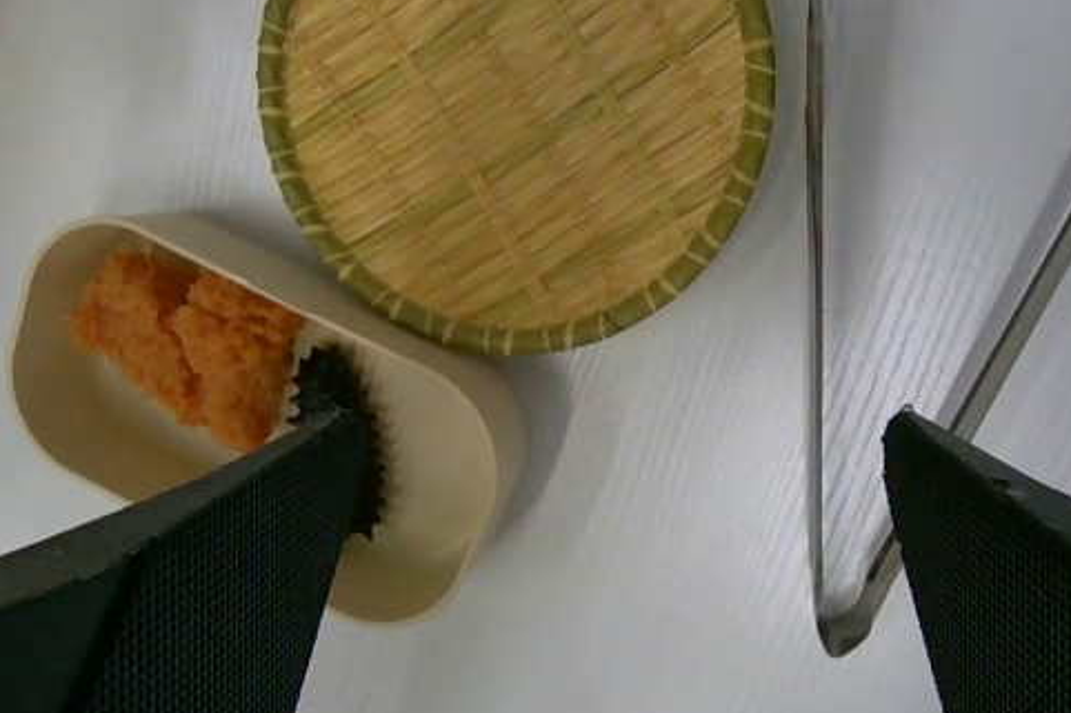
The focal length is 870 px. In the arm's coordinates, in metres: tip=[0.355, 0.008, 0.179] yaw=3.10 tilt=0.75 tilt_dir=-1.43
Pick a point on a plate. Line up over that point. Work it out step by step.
Plate: pixel (514, 81)
Where the gripper would land: (698, 302)
Offset right in the image ≈ -0.064 m
Offset up in the image ≈ 0.076 m
Image right, in the arm's axes = (cos(yaw), sin(yaw)) = (cos(3.10), sin(3.10)) = (-0.999, 0.042)
Image up, in the arm's axes = (-sin(yaw), cos(yaw)) = (-0.042, -0.999)
Move = offset right × image right + offset up × image up = -0.064 × (-0.999, 0.042) + 0.076 × (-0.042, -0.999) = (0.061, -0.079) m
Goal = tip + move = (0.355, 0.008) + (0.061, -0.079) = (0.416, -0.071) m
Distance to move = √(0.061² + (-0.079)²) = 0.100 m
Lined up to begin with (within 0.02 m)? 0.100 ≥ 0.02, so no
